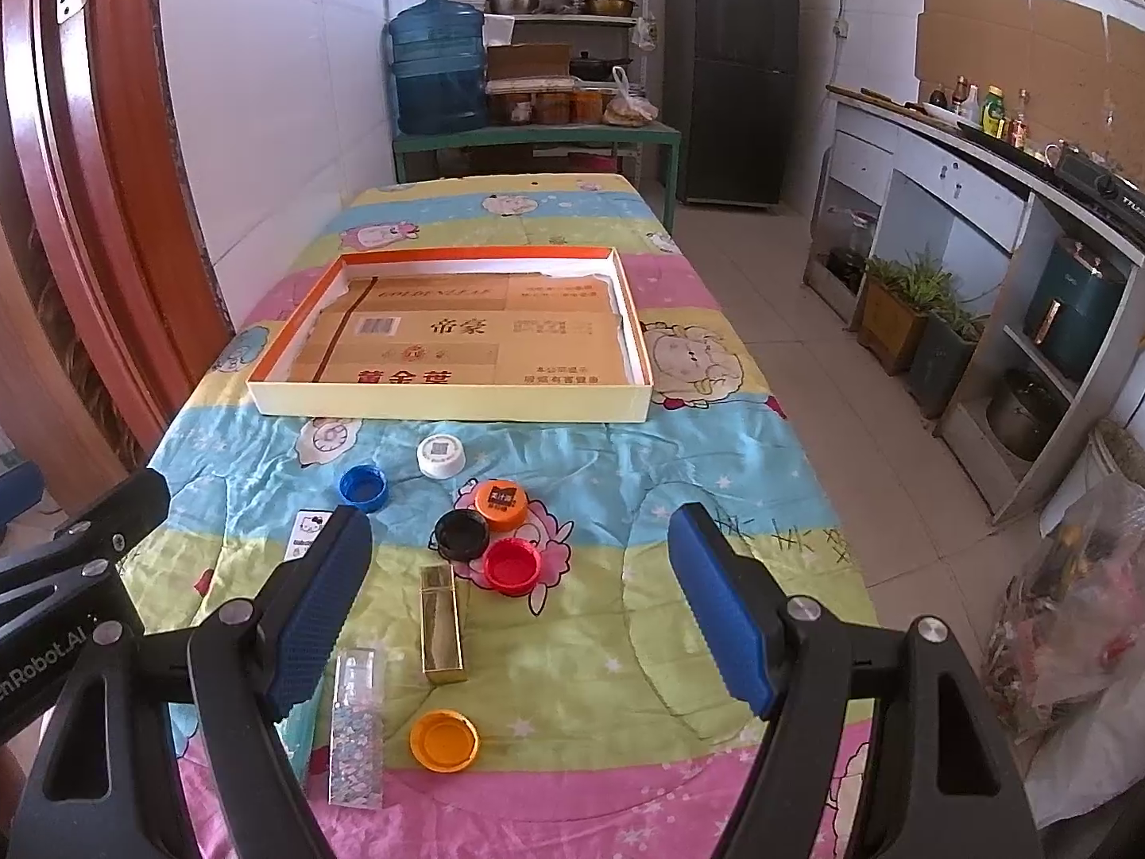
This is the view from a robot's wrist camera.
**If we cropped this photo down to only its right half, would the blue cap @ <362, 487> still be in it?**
no

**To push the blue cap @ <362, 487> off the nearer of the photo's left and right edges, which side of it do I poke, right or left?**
right

